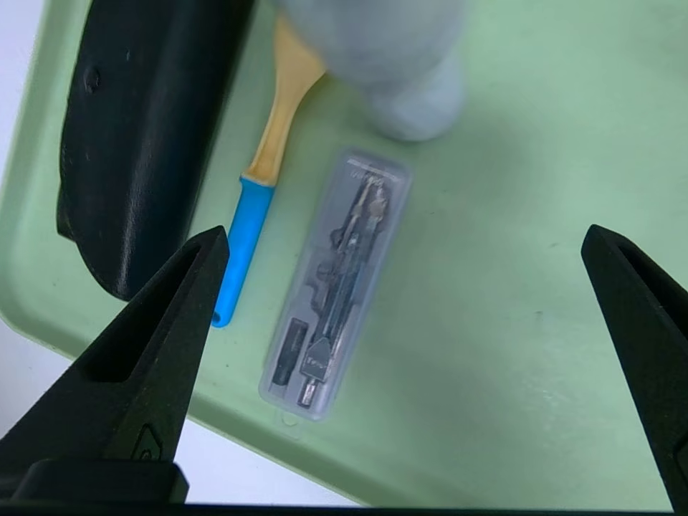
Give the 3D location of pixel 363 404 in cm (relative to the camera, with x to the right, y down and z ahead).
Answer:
(1.0, 7.1, 22.5)

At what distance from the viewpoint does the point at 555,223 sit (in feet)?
0.664

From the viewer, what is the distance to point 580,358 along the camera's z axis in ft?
0.669

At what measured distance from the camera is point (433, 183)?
0.693 feet

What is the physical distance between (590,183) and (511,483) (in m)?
0.143

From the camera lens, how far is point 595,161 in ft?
0.648

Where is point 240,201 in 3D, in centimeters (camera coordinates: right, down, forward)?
(-4.8, -2.6, 22.0)

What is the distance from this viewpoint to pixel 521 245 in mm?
205

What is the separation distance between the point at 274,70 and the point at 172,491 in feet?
0.660

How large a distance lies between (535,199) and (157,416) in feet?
0.579

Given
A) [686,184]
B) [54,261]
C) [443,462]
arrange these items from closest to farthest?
1. [686,184]
2. [443,462]
3. [54,261]

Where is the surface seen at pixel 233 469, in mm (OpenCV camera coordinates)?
(-57, 110, 241)

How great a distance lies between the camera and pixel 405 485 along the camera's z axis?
22.4 centimetres

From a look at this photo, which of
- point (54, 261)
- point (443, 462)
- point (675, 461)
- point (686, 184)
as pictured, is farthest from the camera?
point (54, 261)

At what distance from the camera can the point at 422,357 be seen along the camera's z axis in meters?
0.218

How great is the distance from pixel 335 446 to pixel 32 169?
0.697 feet

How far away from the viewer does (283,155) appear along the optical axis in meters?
0.215

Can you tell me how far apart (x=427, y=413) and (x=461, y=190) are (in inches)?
4.17

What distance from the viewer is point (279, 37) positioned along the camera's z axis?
8.34 inches

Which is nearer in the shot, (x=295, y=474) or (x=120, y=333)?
(x=120, y=333)

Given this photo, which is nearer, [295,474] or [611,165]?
[611,165]

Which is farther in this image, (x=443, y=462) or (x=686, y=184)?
(x=443, y=462)

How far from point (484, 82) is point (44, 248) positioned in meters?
0.238
